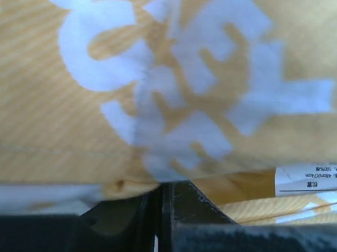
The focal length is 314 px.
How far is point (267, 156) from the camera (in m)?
0.153
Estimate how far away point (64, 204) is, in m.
0.130
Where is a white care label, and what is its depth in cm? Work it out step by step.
Pixel: (309, 177)
Edges: (309, 163), (312, 192)
Size in the image = √((312 − 309)² + (192 − 163)²) = 29 px
True size ≈ 1.5 cm
Distance from the camera = focal length × true size / size in the image = 314 × 1.5 / 29 = 16.2 cm
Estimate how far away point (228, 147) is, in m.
0.146
